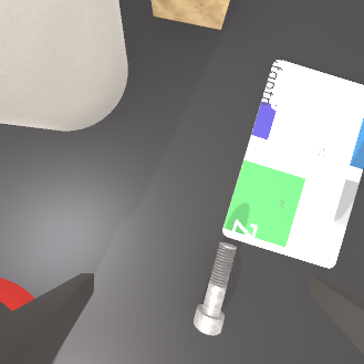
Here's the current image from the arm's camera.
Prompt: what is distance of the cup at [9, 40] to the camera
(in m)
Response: Roughly 0.041 m.

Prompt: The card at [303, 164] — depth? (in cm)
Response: 12.7 cm, roughly.

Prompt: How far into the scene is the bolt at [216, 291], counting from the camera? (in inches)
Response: It's 4.6 in away.

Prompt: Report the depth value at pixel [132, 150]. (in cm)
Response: About 12.6 cm.

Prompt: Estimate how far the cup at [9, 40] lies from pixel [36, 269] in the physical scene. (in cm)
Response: Around 11.2 cm, point to point.

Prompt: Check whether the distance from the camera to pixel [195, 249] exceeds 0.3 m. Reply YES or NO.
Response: NO

